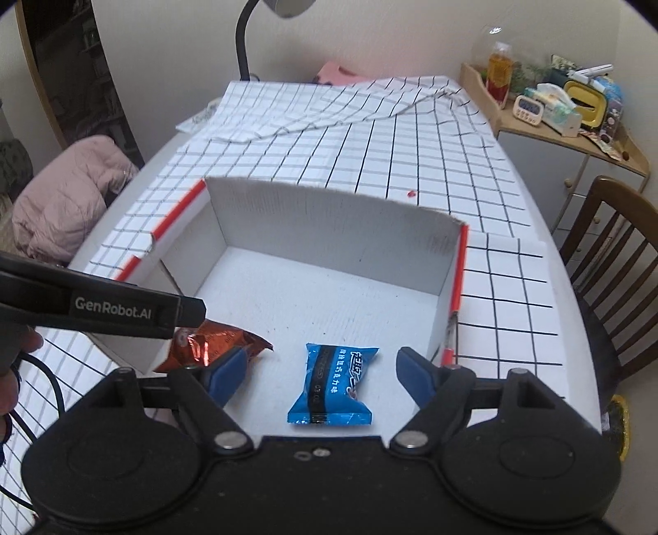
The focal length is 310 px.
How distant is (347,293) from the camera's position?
34.0cm

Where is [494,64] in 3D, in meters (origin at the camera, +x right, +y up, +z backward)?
(0.432, 0.543, -0.541)

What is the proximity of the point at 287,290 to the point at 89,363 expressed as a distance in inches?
11.14

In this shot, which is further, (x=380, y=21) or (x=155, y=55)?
(x=155, y=55)

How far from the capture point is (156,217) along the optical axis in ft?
1.52

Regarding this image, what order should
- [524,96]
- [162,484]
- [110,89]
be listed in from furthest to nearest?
[110,89], [524,96], [162,484]

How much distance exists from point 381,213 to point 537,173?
64.4 centimetres

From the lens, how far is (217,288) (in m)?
0.36

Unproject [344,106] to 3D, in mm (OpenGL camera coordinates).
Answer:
(50, 423, -664)

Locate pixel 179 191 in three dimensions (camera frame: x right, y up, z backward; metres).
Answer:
(-0.264, 0.161, -0.502)

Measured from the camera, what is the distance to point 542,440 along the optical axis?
0.05m

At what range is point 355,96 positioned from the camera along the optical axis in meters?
0.67

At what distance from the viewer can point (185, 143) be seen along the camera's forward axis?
62.1 cm

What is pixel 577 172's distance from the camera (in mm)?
579

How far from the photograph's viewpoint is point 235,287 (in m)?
0.36

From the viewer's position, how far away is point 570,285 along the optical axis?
1.039 ft

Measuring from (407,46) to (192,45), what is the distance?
0.70m

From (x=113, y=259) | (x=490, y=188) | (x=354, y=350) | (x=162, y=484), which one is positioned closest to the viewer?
(x=162, y=484)

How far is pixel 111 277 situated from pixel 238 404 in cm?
29.7

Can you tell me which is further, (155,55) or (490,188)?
(155,55)

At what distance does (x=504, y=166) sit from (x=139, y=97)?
125.0 centimetres

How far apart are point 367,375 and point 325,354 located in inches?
2.00

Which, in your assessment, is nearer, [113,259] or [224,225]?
[224,225]
